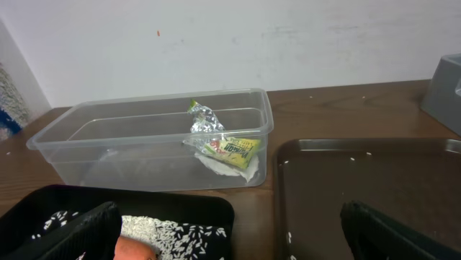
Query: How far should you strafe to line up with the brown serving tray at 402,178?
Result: Right by 0.230 m
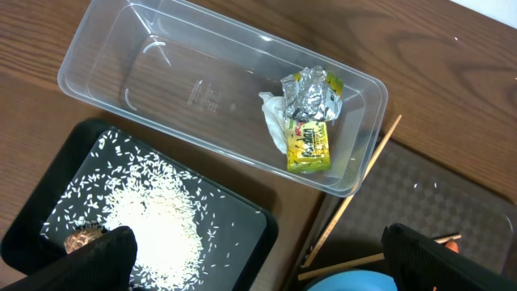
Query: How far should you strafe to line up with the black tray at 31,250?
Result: Left by 0.276 m
